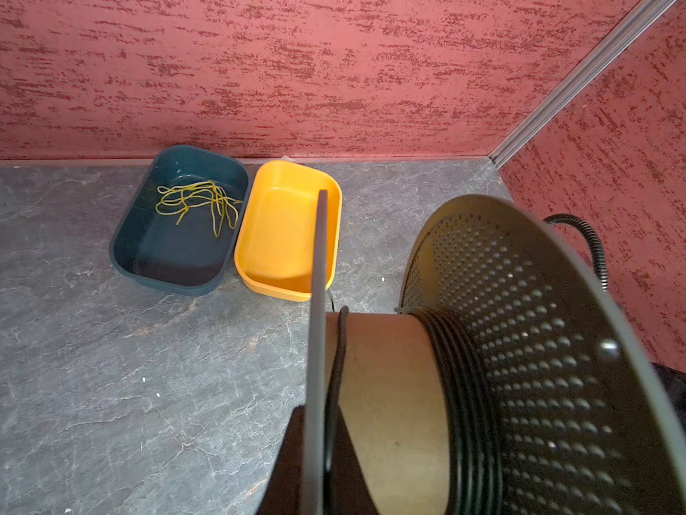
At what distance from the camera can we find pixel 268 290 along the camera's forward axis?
1.446 ft

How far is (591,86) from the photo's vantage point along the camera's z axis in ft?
2.287

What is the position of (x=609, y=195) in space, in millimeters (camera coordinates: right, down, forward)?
(575, -128, 692)

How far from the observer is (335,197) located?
558mm

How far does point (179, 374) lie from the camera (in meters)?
0.403

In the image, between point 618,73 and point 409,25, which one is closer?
point 409,25

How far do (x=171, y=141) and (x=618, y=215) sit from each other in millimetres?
938

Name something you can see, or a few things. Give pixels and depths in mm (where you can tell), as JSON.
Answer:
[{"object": "dark tray", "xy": [173, 259], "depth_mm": 459}, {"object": "black cable", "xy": [463, 401]}]

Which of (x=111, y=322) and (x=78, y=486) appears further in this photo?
(x=111, y=322)

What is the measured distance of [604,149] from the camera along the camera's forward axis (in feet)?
2.265

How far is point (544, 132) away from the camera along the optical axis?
0.792 meters

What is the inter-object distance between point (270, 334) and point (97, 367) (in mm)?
245

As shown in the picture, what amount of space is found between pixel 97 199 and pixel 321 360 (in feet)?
1.925

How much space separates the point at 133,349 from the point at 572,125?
1001 mm

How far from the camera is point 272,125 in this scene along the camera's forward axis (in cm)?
56.6

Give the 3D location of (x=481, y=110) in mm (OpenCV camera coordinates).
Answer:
(320, -322, 711)

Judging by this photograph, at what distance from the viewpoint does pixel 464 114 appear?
70.4 centimetres

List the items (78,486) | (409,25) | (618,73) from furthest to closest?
1. (618,73)
2. (409,25)
3. (78,486)
